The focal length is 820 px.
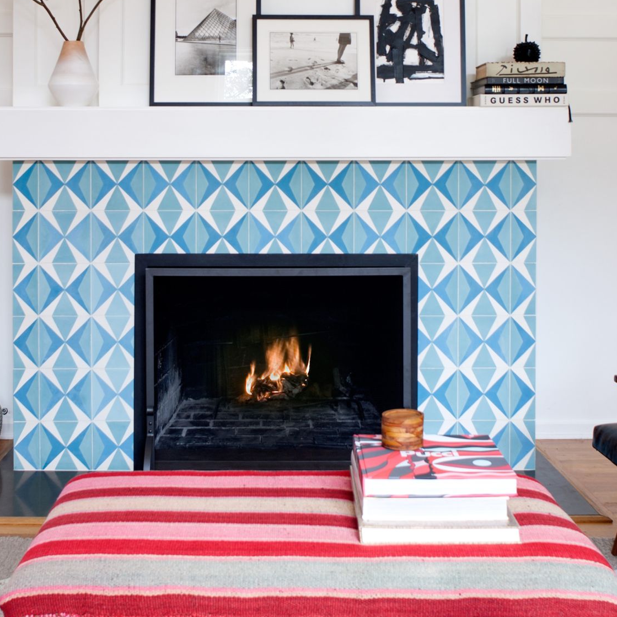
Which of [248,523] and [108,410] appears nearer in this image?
[248,523]

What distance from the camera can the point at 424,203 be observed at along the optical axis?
2.84 meters

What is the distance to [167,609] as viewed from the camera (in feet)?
4.47

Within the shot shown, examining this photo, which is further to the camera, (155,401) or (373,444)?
(155,401)

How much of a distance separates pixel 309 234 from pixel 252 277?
31cm

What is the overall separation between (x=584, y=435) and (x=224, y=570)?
2.43 m

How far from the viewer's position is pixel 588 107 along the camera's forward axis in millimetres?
3354

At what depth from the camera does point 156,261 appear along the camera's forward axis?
9.30 feet

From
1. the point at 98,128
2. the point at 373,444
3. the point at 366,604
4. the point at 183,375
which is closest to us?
the point at 366,604

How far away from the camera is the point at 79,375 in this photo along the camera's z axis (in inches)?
112

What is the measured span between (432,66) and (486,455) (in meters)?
1.59

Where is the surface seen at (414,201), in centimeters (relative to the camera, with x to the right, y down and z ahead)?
(37, -37, 284)

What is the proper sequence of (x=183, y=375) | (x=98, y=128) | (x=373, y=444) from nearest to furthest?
(x=373, y=444) < (x=98, y=128) < (x=183, y=375)

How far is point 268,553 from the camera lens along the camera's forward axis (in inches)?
57.9

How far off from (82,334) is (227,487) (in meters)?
1.26

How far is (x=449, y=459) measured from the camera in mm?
1622

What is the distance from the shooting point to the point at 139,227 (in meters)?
2.82

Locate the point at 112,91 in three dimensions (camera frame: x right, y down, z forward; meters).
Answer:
(-0.67, -0.75, 2.79)

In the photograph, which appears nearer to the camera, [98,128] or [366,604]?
[366,604]

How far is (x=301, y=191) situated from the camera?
111 inches

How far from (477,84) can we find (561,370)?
130 centimetres

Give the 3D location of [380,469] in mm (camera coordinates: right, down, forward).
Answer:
(136, 303, 1572)

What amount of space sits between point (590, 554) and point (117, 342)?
5.92 feet
